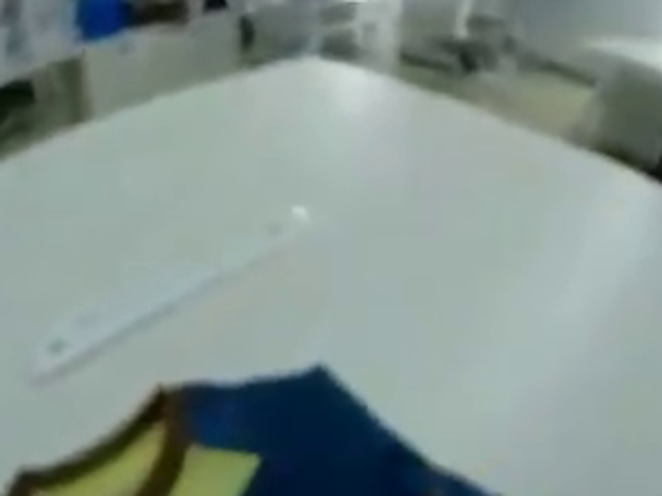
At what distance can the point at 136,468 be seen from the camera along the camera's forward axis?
0.247 metres

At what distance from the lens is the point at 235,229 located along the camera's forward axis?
1.510 ft

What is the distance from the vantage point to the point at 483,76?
3452 millimetres

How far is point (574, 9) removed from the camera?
3687mm

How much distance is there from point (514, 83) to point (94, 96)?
3208mm

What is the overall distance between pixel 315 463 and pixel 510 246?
0.925 feet

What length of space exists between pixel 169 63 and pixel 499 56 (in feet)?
7.881

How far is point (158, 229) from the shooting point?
1.537 ft

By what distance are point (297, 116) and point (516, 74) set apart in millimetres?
3879

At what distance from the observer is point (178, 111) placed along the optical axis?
772mm

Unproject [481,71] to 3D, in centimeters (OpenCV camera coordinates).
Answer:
(110.9, -140.6, 337.3)

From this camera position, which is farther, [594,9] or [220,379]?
[594,9]

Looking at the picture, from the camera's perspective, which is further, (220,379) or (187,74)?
(187,74)

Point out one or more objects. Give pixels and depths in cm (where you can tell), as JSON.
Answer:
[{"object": "thin white strip", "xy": [171, 293], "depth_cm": 38.5}, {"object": "brown collar band", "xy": [102, 468]}]

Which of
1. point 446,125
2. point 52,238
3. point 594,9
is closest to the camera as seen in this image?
point 52,238

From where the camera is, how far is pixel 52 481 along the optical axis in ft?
0.763

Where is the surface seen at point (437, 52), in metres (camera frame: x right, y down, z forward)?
(0.773, -1.572, 3.447)

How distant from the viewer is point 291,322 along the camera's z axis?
353 millimetres
